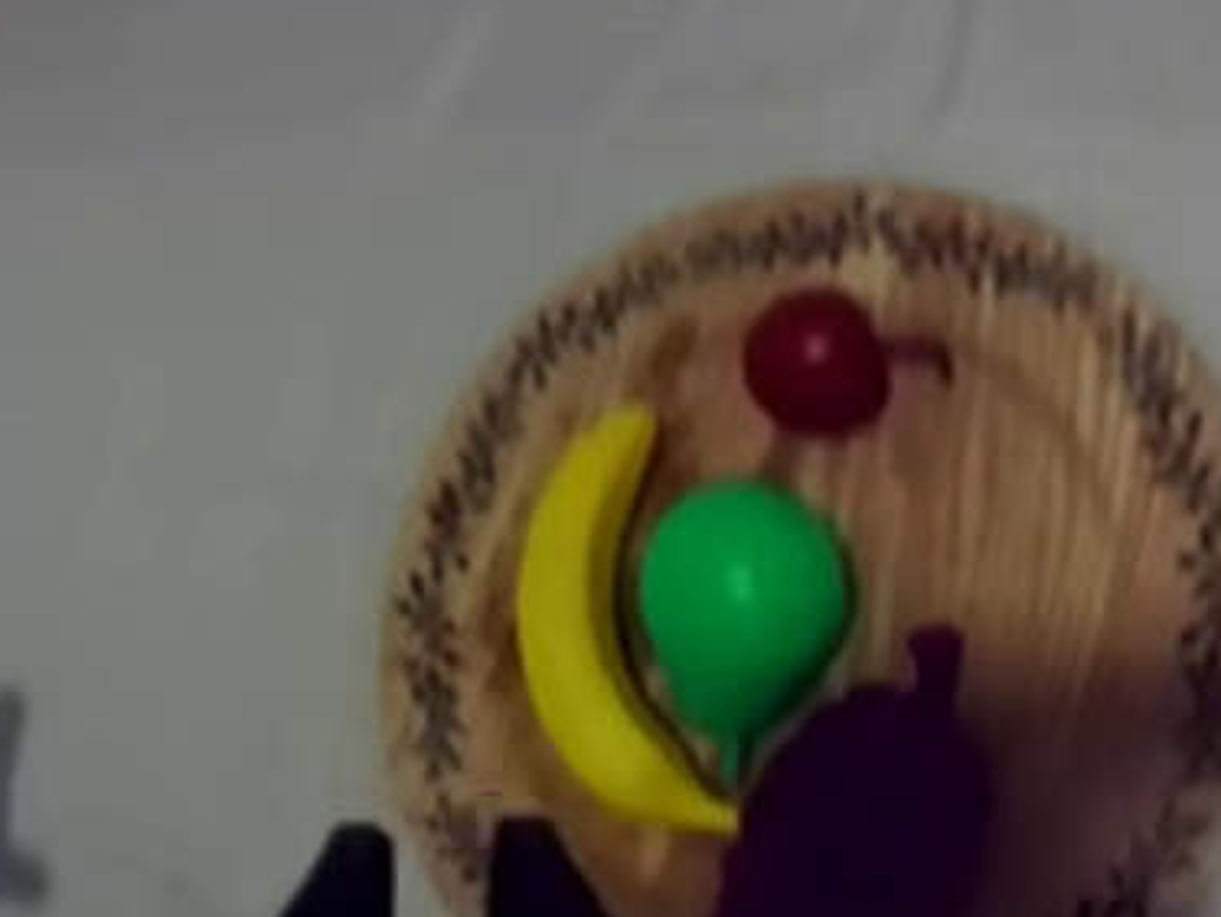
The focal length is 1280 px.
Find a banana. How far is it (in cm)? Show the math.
Position in the image: (615, 742)
Opposite edges: (568, 447), (646, 821)
Size in the image = √((646 - 568)² + (821 - 447)²) = 382 px
Real size ≈ 13.0 cm
Distance from the camera = focal length · real size / size in the image = 1280 · 13.0 / 382 = 43.6 cm
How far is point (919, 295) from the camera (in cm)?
41.2
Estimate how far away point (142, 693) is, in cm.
55.4
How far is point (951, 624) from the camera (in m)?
0.383
